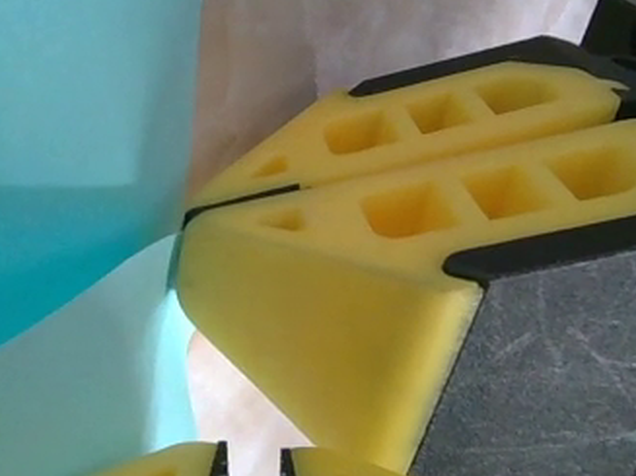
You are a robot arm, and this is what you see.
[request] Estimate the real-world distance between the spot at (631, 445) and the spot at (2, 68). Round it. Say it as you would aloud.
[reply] four inches
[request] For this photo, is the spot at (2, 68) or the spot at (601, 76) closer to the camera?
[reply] the spot at (2, 68)
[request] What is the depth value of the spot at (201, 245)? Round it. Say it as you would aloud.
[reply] four inches
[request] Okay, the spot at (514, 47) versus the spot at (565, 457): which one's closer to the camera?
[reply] the spot at (565, 457)
